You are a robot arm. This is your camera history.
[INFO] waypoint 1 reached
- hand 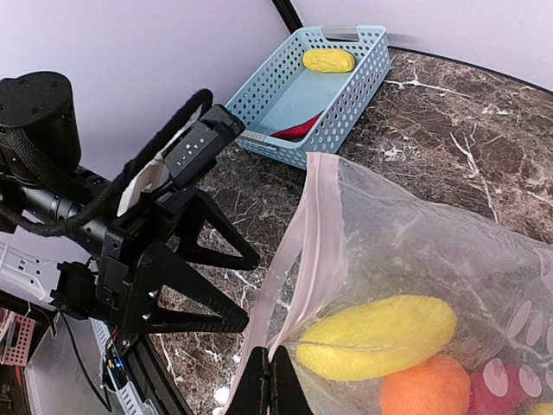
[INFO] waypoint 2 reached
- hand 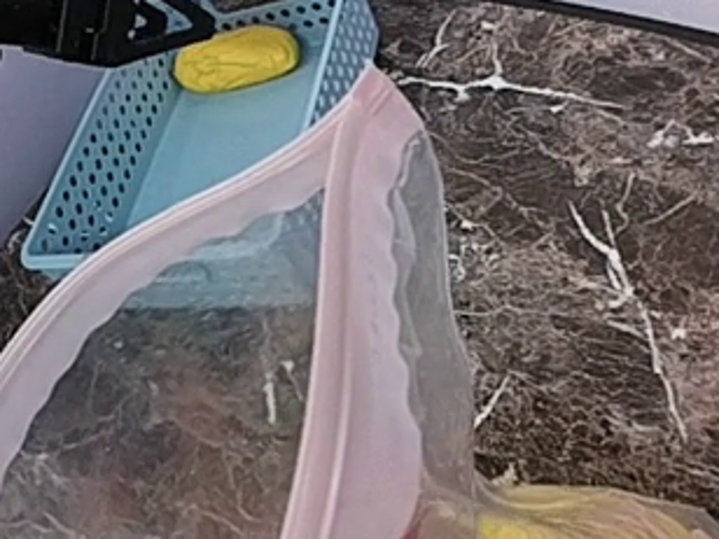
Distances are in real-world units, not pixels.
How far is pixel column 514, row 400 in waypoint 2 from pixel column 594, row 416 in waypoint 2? 4.6 centimetres.
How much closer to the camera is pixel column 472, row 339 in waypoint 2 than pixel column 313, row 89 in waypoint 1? 7.5 centimetres.
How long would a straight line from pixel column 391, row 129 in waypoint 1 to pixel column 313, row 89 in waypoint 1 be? 19.7 centimetres.
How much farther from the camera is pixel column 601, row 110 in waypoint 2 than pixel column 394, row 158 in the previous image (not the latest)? 14.2 centimetres.
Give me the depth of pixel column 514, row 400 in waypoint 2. 43.4 centimetres.
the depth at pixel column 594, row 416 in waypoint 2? 41.3 centimetres.
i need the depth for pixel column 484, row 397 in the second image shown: 44.1 centimetres.
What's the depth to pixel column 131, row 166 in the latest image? 63.8 centimetres.
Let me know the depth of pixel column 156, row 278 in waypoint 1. 15.4 centimetres.
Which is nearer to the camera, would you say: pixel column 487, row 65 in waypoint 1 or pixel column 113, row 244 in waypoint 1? Pixel column 113, row 244 in waypoint 1.
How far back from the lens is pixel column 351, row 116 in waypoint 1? 42.8 centimetres.
